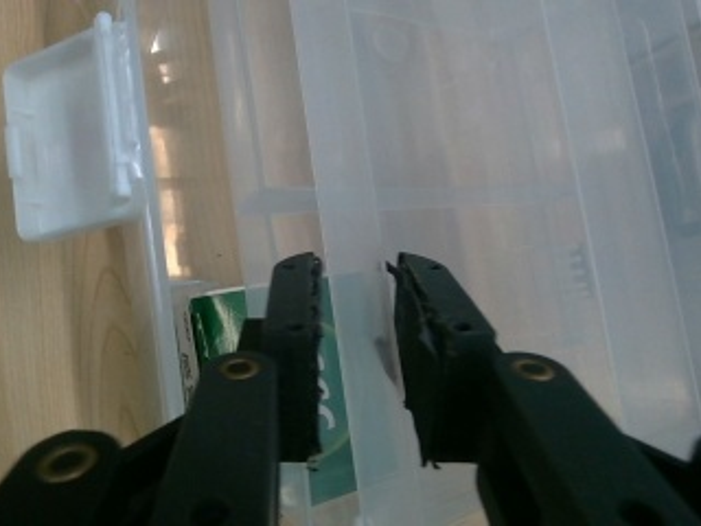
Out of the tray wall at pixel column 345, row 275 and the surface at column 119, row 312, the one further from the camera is the surface at column 119, row 312.
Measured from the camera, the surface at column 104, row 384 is 8.5 inches away.
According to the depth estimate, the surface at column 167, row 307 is 5.5 inches from the camera.
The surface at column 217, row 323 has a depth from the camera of 6.7 inches.
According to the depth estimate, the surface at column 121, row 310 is 8.9 inches from the camera.
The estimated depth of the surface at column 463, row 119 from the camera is 7.7 inches.
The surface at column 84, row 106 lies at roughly 6.5 inches from the camera.
